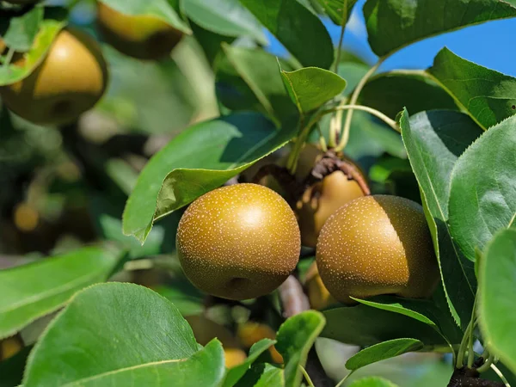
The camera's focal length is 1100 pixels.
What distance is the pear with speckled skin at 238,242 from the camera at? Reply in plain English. 66.1 centimeters from the camera.
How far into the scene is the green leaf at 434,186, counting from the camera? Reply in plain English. I'd estimate 70.0 centimeters.
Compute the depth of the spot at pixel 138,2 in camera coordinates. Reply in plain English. The depth is 88.8 centimeters.
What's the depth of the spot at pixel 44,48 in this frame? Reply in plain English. Roughly 84.8 centimeters.
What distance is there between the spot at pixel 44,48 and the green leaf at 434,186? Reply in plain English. Roughly 33.1 centimeters in a straight line.
